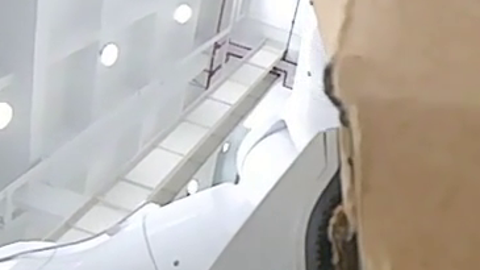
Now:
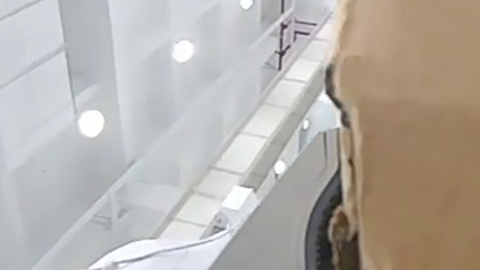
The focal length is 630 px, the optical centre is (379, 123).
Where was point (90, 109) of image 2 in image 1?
out of view
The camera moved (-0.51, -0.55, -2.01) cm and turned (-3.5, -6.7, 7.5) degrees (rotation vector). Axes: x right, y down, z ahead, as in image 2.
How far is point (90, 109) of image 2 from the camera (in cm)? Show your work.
Same point in image 1: out of view, so can't triangulate
Estimated depth ≈ 484.0 cm
